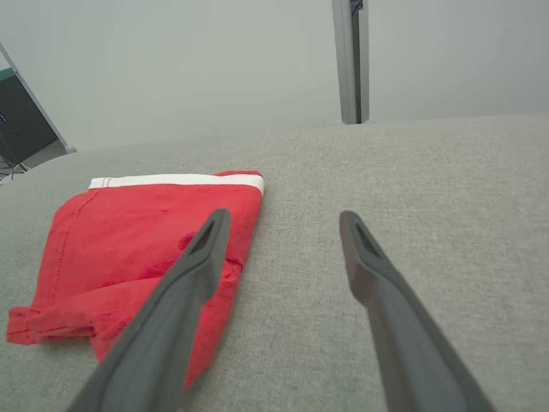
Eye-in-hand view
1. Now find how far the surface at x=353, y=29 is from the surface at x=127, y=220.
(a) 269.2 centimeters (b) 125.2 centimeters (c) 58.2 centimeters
c
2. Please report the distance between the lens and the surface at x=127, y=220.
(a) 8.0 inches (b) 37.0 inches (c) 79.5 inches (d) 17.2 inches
a
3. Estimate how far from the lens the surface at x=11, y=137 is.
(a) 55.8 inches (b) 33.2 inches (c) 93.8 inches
a
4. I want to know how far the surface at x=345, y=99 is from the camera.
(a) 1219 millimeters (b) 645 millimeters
b
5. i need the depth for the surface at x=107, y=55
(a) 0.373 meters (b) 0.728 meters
b
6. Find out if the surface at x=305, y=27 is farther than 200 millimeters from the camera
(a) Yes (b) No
a
